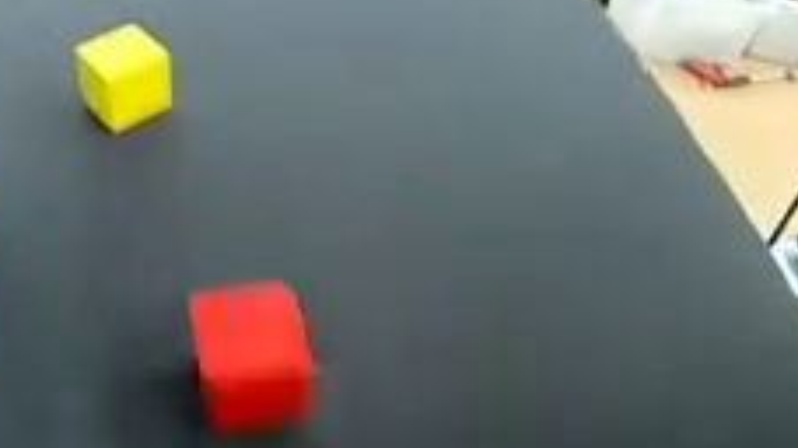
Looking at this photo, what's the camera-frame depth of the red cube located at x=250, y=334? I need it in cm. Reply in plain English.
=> From the lens, the red cube located at x=250, y=334 is about 20.9 cm away.
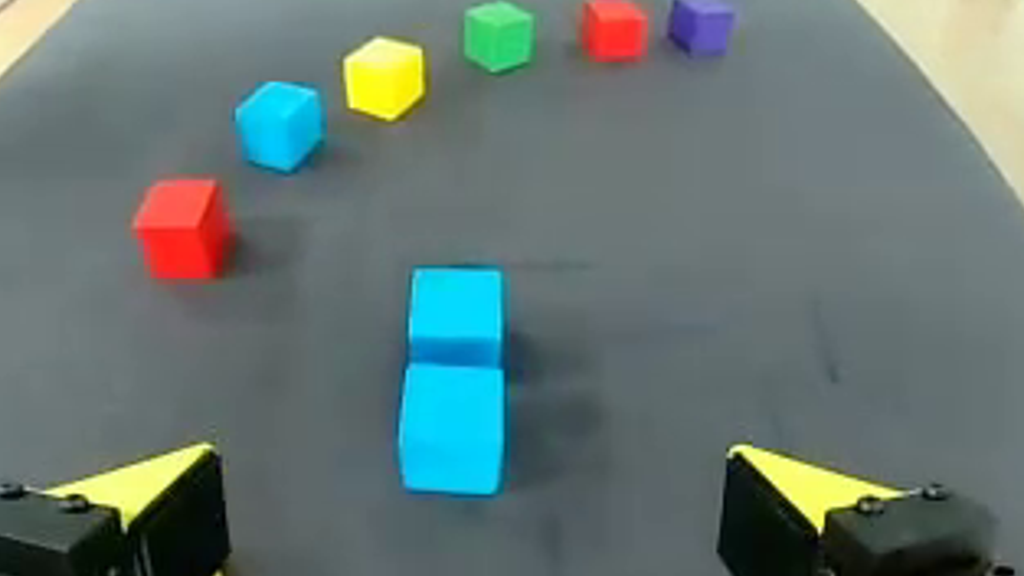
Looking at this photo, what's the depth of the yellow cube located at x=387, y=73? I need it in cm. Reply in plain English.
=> From the lens, the yellow cube located at x=387, y=73 is about 34.8 cm away.
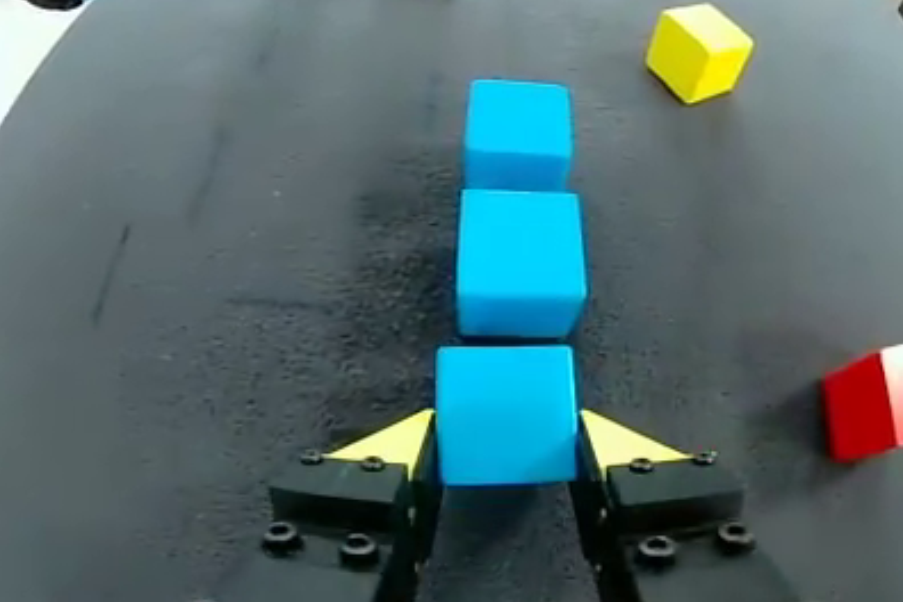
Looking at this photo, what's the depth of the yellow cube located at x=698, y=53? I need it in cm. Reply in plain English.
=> From the lens, the yellow cube located at x=698, y=53 is about 17.0 cm away.
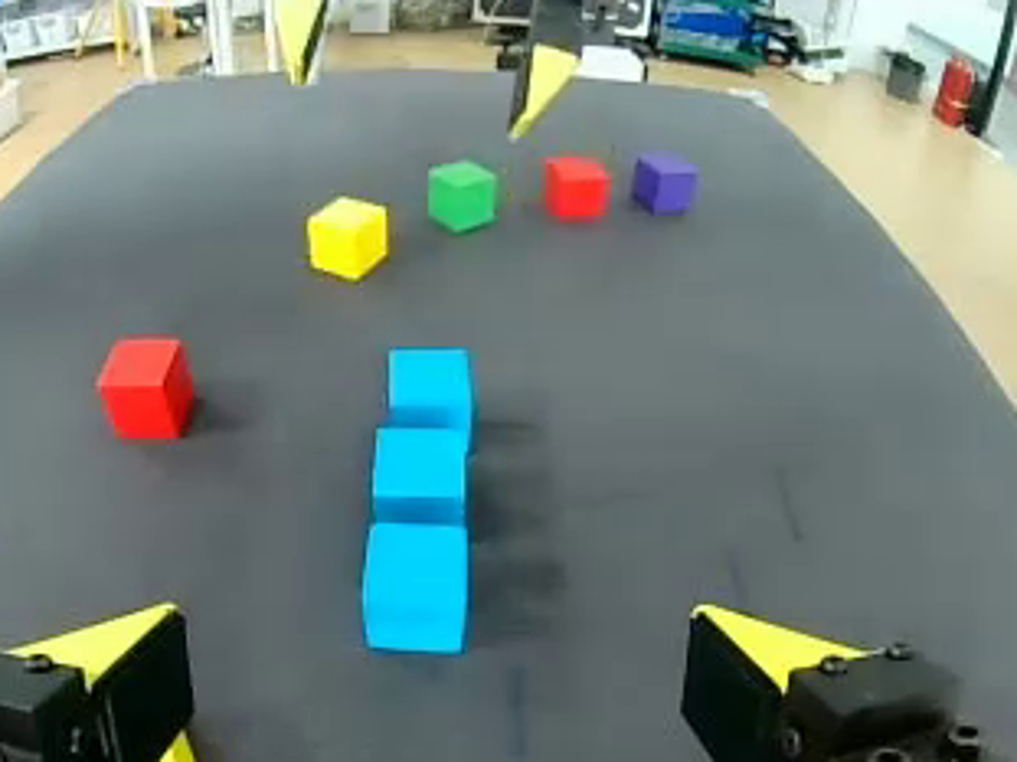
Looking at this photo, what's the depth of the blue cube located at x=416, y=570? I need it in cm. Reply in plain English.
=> From the lens, the blue cube located at x=416, y=570 is about 19.7 cm away.
